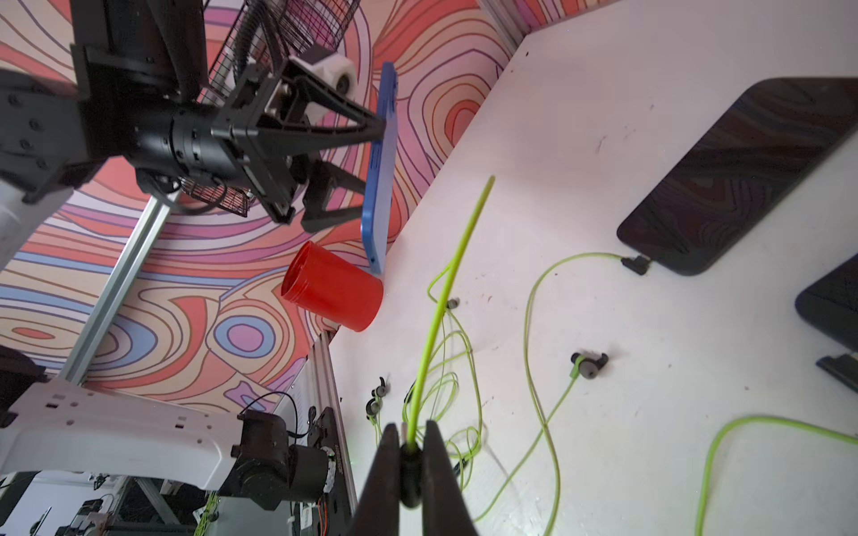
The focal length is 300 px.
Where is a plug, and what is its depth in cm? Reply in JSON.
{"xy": [635, 264], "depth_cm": 25.1}
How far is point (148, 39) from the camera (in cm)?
20.7
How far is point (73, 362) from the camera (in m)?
0.521
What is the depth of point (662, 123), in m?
0.293
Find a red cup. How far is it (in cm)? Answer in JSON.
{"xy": [331, 293], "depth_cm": 51.4}
